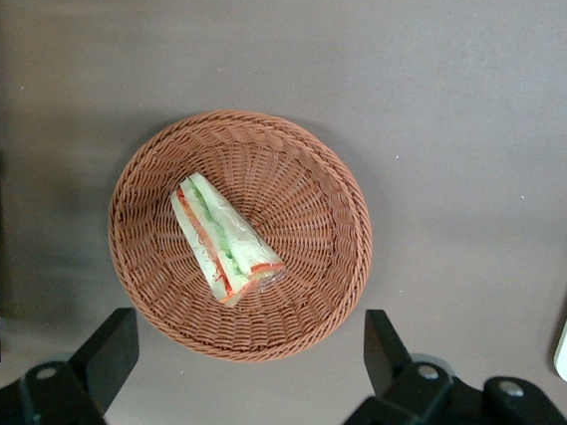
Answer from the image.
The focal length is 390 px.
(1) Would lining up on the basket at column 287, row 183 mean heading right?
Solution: Yes.
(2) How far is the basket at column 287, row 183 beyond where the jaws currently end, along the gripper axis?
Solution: 28.3 centimeters more.
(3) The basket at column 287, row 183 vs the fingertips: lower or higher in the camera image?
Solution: The basket at column 287, row 183 is higher in the camera image.
